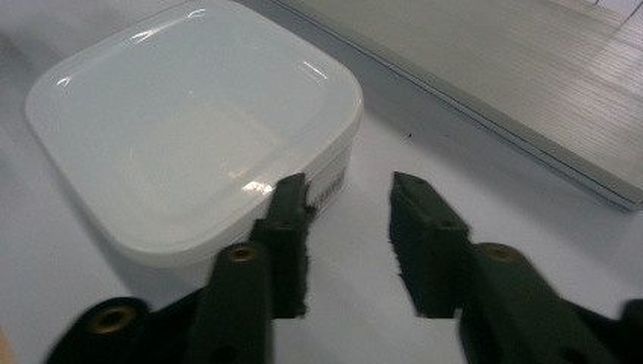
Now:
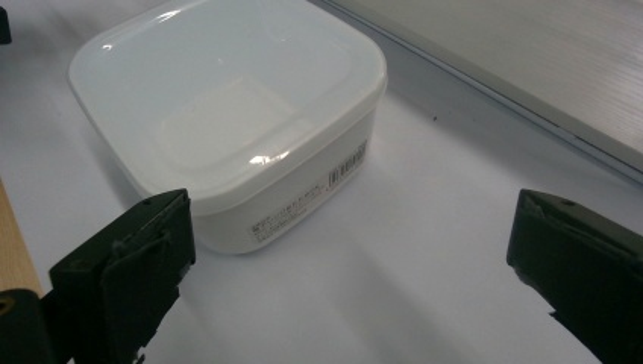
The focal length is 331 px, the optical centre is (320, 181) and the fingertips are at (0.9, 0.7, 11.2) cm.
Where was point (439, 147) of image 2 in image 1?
[414, 165]
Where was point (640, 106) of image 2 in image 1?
[598, 121]
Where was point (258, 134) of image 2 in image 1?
[244, 167]
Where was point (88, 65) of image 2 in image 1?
[48, 104]
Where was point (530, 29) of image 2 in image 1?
[496, 44]
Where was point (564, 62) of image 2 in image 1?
[529, 78]
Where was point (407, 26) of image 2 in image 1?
[378, 41]
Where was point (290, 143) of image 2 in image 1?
[281, 176]
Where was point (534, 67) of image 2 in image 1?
[502, 83]
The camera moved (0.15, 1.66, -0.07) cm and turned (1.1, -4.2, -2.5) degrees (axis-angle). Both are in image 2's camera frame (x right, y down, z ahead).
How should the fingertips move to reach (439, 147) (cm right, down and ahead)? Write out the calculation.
In image 1: (414, 165)
Lens distortion: small
With the camera's turn undone = (414, 165) rotated by (-1.1, 4.2, 2.5) degrees = (441, 176)
Disparity in y = 176 - 147 = 29 px
Pixels from centre = 176 - 181 = -5 px
Depth = (focal length × move down - pixels from centre × move ahead) / disparity = (331 × 1.66 - (-5) × (-0.07)) / 29 = (549.46 - 0.35) / 29 = 549.11 / 29 = 18.9 cm
Right of the camera = (x - centre x) × depth / focal length = (439 - 320) × 18.9 / 331 = 6.8 cm
Down from the camera = (y - centre y) × depth / focal length = (147 - 181) × 18.9 / 331 = -1.9 cm
Offset = (right, down, depth) - fingertips = (6.8, -1.9, 18.9) - (0.9, 0.7, 11.2) = (5.9, -2.6, 7.7) cm
Between the fingers? no
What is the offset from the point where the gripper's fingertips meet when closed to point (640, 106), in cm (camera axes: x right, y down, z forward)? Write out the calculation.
In image 1: (598, 121)
Lens distortion: small
With the camera's turn undone = (598, 121) rotated by (-1.1, 4.2, 2.5) degrees = (644, 137)
Disparity in y = 137 - 106 = 31 px
Pixels from centre = 137 - 181 = -44 px
Depth = (focal length × move down - pixels from centre × move ahead) / disparity = (331 × 1.66 - (-44) × (-0.07)) / 31 = (549.46 - 3.08) / 31 = 546.38 / 31 = 17.6 cm
Right of the camera = (x - centre x) × depth / focal length = (640 - 320) × 17.6 / 331 = 17.0 cm
Down from the camera = (y - centre y) × depth / focal length = (106 - 181) × 17.6 / 331 = -4.0 cm
Offset = (right, down, depth) - fingertips = (17.0, -4.0, 17.6) - (0.9, 0.7, 11.2) = (16.1, -4.7, 6.4) cm
Between the fingers? no
